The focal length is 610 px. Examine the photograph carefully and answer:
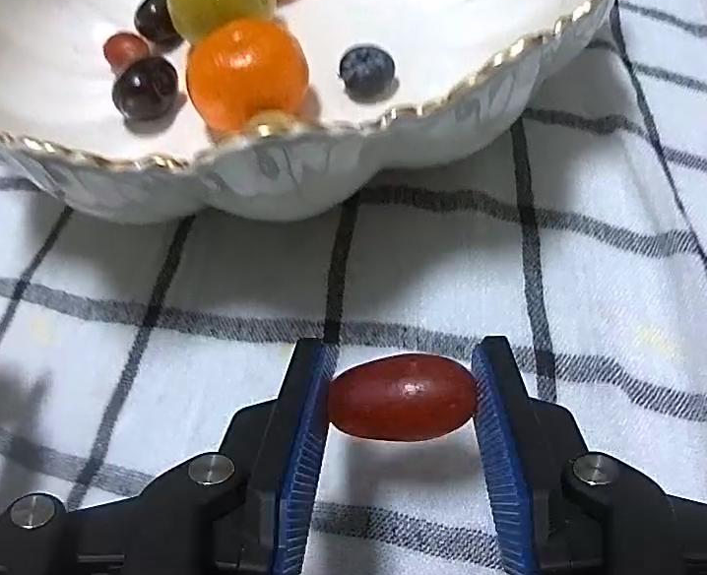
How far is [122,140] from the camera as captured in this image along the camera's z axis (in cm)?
22.8

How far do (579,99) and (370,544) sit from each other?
17.2 cm

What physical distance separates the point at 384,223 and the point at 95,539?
0.466ft

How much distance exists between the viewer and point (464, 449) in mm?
148

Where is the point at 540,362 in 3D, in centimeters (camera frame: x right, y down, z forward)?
(4.9, 2.1, 15.7)

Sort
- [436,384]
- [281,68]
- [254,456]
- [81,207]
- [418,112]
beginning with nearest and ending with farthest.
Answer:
[254,456]
[436,384]
[418,112]
[81,207]
[281,68]

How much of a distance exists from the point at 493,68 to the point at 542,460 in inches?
3.46

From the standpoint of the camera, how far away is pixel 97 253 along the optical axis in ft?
0.676

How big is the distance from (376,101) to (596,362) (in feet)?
0.414

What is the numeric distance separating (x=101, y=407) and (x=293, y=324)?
64 millimetres

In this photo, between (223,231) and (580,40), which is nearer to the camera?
(580,40)

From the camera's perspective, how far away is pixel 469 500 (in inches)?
5.53

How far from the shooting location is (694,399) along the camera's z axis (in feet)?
0.455

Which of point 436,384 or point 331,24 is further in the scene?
point 331,24

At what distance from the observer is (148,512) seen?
0.073m

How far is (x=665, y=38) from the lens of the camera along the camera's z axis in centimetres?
22.8

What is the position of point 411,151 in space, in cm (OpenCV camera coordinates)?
(1.5, -3.5, 15.3)

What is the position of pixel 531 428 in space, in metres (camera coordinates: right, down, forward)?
(0.026, 0.022, 0.088)

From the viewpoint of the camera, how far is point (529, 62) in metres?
0.133

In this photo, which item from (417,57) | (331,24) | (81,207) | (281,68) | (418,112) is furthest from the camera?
(331,24)

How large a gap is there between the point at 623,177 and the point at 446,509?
0.122m

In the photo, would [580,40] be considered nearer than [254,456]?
No

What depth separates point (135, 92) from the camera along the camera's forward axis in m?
0.219
